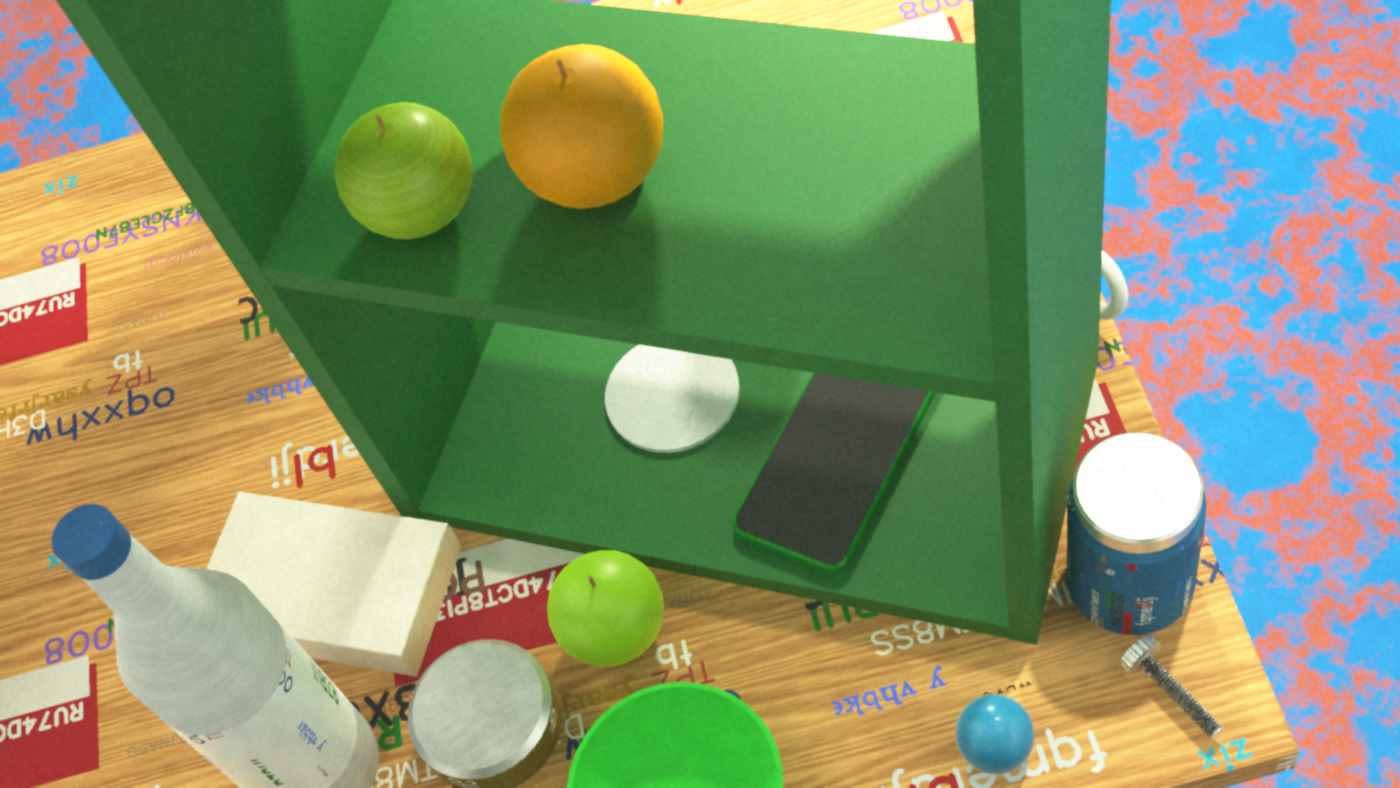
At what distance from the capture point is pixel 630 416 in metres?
1.11

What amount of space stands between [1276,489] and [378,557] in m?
1.24

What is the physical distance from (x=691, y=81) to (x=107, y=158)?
24.49 inches

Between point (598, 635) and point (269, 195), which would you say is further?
point (598, 635)

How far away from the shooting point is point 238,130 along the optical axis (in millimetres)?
852

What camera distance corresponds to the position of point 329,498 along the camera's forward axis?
1.14m

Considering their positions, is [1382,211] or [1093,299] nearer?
[1093,299]

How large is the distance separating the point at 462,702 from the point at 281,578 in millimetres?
152

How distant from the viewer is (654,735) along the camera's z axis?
1.01 metres

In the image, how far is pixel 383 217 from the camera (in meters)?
0.84

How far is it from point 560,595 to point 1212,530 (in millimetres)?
1163

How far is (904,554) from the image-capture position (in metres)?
1.03

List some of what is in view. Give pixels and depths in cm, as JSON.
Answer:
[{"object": "phone", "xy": [830, 469], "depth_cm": 106.4}, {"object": "ball", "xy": [995, 734], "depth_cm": 94.3}]

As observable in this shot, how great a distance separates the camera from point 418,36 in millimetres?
957

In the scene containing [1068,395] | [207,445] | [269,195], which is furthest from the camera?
[207,445]

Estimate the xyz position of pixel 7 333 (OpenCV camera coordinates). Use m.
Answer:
(-0.496, -0.043, 1.265)

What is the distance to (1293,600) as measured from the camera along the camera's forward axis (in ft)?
6.29

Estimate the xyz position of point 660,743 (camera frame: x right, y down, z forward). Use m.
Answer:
(-0.023, 0.200, 1.010)
